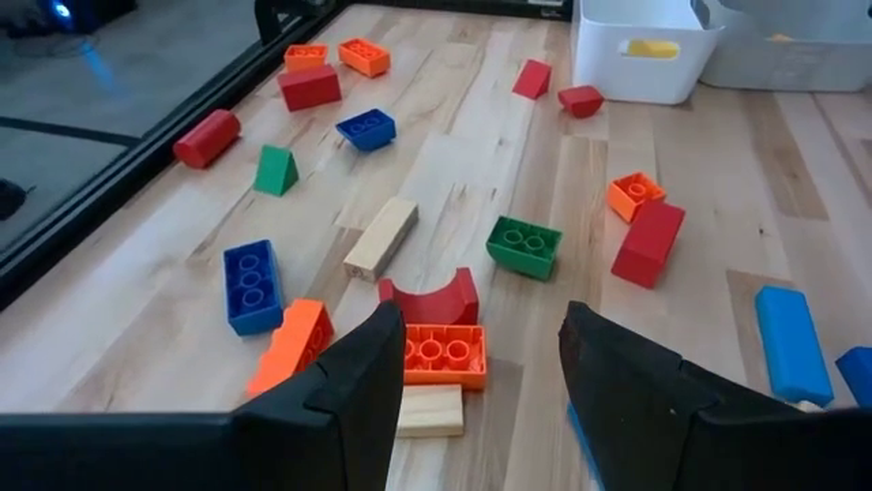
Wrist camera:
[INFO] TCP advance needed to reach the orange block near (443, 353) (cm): 13.0
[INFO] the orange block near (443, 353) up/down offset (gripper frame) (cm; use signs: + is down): +9.3
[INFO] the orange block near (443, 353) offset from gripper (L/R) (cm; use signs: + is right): -0.9
